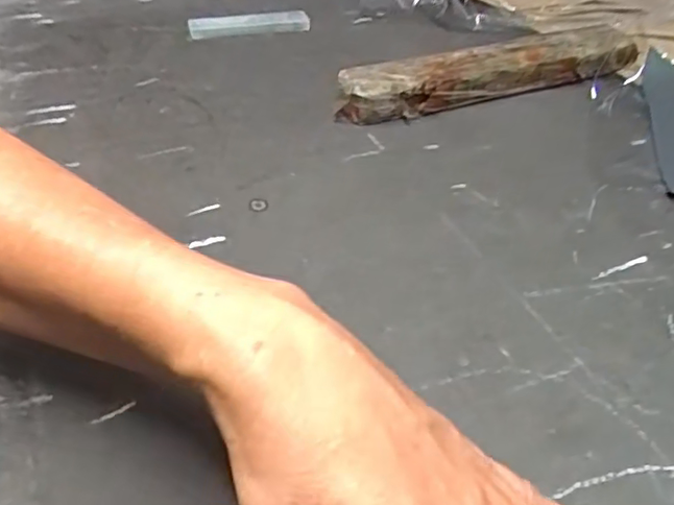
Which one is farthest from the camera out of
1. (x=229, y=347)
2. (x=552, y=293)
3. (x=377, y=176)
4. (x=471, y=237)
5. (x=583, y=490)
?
(x=377, y=176)

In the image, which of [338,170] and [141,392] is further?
[338,170]

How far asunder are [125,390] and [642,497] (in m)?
0.224

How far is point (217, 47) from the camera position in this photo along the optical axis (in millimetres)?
562

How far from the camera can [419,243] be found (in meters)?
0.369

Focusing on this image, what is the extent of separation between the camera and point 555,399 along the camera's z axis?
0.290m

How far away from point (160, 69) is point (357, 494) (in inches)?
17.69

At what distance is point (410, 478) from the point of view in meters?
0.167

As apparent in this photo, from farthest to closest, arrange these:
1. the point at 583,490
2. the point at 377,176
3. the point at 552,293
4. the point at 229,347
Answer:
1. the point at 377,176
2. the point at 552,293
3. the point at 583,490
4. the point at 229,347

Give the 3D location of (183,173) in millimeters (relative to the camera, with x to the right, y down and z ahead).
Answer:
(-101, -52, 410)

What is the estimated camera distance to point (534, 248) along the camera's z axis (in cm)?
37.0

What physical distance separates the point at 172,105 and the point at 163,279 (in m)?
0.326

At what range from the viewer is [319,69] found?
1.766ft

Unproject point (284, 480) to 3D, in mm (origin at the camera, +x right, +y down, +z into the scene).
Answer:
(-14, 59, 161)

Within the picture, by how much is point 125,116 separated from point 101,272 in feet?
1.021

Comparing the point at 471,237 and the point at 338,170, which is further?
the point at 338,170

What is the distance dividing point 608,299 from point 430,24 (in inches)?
15.06

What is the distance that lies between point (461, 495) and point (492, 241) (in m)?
0.224

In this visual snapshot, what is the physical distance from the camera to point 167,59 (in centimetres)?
53.6

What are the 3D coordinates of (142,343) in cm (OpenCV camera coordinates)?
(-5.8, 2.7, 18.4)

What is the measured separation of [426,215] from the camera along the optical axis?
390 mm

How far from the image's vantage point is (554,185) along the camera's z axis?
412mm
